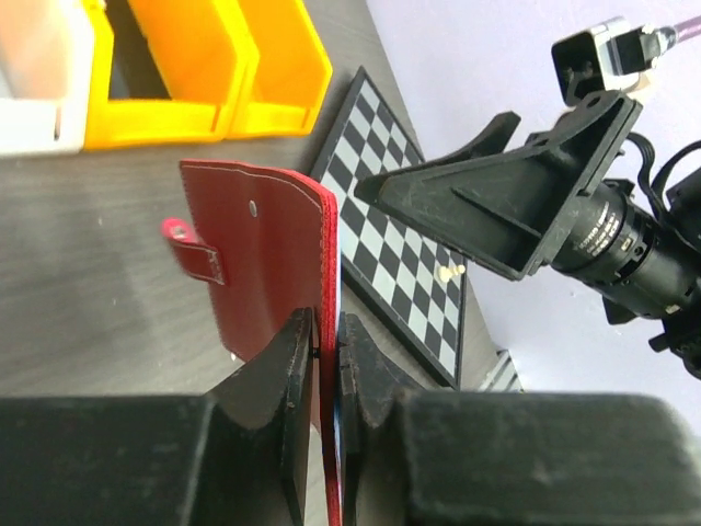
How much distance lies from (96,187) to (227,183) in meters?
0.175

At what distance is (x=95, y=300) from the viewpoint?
0.276 metres

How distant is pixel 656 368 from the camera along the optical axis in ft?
2.310

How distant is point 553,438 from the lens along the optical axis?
0.107 feet

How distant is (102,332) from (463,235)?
0.214 meters

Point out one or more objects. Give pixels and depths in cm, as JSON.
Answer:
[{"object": "red stitched card holder", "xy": [261, 252], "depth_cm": 16.5}]

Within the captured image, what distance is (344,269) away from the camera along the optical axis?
465mm

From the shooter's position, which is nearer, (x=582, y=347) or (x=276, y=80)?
(x=276, y=80)

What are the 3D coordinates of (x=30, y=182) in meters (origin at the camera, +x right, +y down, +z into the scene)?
(-0.187, -0.047, 0.265)

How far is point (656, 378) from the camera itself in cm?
70.7

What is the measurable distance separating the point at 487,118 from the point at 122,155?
0.585 metres

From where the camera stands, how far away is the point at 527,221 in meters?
0.240

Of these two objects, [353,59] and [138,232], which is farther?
[353,59]

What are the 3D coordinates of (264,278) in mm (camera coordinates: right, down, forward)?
(-31, 6, 169)

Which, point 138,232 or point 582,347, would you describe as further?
point 582,347

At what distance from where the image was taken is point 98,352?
26.8 centimetres

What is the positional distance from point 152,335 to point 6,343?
3.28 inches

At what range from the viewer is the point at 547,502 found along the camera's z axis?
0.030 metres
